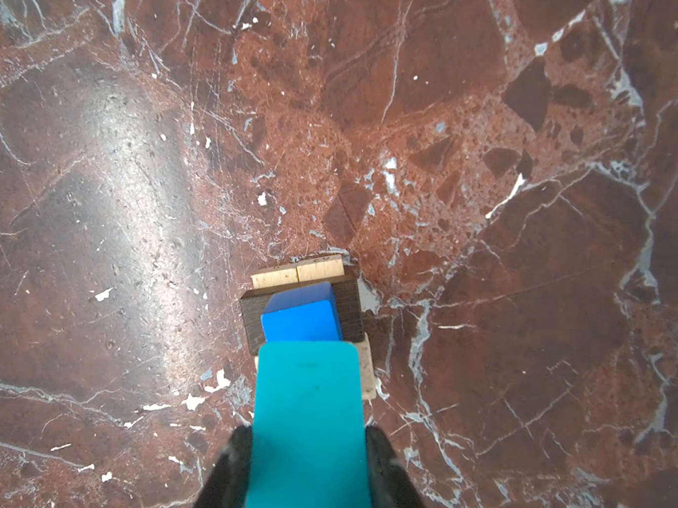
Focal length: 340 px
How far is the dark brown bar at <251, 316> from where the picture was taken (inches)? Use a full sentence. From where the picture was taken, the dark brown bar at <251, 316> is about 6.6in away.
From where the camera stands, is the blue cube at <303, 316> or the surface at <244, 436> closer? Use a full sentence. Of the two, the blue cube at <303, 316> and the surface at <244, 436>, the one nearest the camera is the surface at <244, 436>.
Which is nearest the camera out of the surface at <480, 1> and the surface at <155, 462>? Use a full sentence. Checking the surface at <480, 1> against the surface at <155, 462>, the one with less depth is the surface at <480, 1>.
